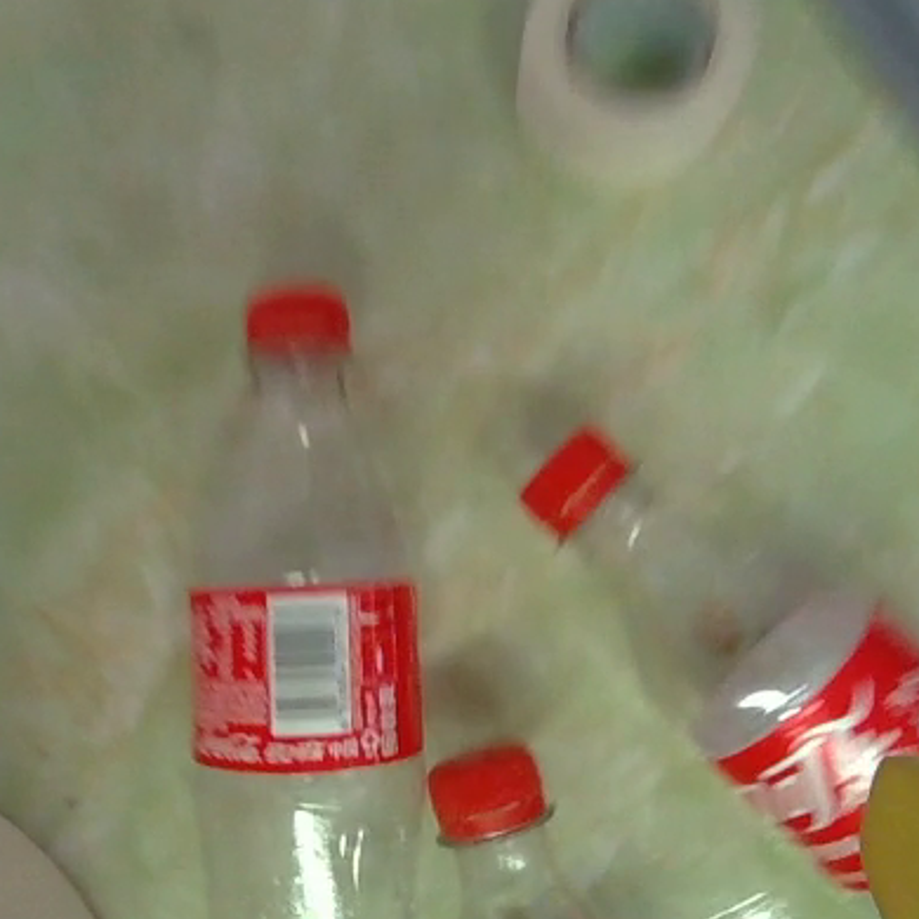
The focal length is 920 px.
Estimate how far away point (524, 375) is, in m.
0.291
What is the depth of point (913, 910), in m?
0.086
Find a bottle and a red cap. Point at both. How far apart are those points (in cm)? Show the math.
Bottle: at (302, 606), depth ~ 22.8 cm
Red cap: at (585, 467), depth ~ 24.4 cm
Difference across the image ~ 8.1 cm
Depth difference = 24.4 - 22.8 = 1.6 cm
Straight-line distance = sqrt(difference across the image**2 + depth difference**2) = sqrt(8.1**2 + 1.6**2) = 8.3 cm
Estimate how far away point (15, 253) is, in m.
0.310
